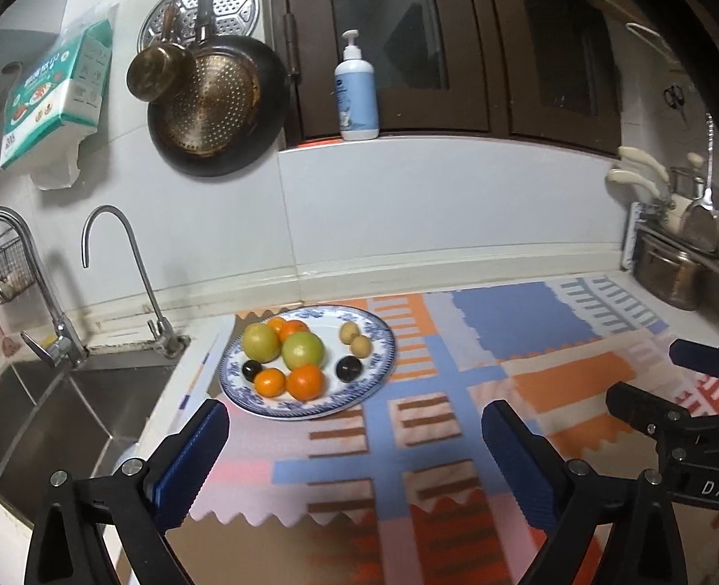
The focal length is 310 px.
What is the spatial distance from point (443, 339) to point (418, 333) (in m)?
0.034

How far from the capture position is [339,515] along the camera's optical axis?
18.8cm

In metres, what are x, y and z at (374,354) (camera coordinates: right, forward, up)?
(0.018, 0.354, -0.072)

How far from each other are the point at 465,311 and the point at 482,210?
0.179m

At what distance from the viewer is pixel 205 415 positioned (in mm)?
87

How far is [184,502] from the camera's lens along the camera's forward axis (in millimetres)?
61

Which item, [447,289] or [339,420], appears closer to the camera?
[339,420]

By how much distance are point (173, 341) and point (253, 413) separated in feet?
0.815

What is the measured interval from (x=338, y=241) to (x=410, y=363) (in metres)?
0.231

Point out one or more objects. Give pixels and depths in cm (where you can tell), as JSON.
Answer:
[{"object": "soap bottle", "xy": [355, 93], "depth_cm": 38.6}, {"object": "blue-and-white plate", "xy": [381, 359], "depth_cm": 33.9}, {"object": "steel sink", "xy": [48, 415]}]

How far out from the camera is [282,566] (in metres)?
0.148

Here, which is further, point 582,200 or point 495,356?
point 582,200

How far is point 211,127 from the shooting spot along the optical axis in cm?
34.3

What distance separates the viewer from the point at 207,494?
7.93 inches

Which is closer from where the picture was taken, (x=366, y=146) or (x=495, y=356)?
(x=495, y=356)

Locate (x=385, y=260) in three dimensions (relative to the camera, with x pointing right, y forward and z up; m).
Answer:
(0.042, 0.501, 0.053)

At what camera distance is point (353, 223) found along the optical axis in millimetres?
471

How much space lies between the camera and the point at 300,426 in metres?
0.274
